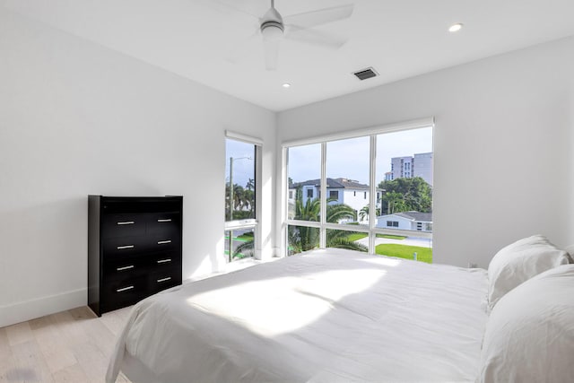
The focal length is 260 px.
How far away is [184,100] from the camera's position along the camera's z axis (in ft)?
11.1

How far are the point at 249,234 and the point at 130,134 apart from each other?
2.35m

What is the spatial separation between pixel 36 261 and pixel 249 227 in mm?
2622

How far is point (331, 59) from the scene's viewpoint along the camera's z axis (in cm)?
286

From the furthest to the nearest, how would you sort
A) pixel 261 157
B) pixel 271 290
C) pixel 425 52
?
pixel 261 157, pixel 425 52, pixel 271 290

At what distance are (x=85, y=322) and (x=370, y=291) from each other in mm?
2453

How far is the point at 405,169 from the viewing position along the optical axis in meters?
3.38

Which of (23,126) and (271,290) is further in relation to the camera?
(23,126)

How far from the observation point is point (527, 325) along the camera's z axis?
26.8 inches

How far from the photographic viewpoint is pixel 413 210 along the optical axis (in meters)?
3.32

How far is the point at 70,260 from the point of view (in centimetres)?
251

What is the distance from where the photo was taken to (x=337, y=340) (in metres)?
0.98

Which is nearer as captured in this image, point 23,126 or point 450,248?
point 23,126

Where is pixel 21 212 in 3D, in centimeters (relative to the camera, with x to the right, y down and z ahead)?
(-232, 18, 225)

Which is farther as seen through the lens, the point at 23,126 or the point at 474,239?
the point at 474,239

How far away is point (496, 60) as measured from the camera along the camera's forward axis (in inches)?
107

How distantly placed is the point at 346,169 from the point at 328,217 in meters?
0.83

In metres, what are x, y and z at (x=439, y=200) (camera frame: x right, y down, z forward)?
(1.82, 0.11, 3.07)

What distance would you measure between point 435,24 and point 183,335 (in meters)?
2.93

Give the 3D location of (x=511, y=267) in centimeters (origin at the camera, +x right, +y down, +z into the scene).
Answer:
(113, 38, 129)

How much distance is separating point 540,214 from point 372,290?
2227 millimetres

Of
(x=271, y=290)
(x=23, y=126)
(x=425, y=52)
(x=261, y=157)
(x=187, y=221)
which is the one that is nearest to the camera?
(x=271, y=290)

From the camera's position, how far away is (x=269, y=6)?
6.66 feet
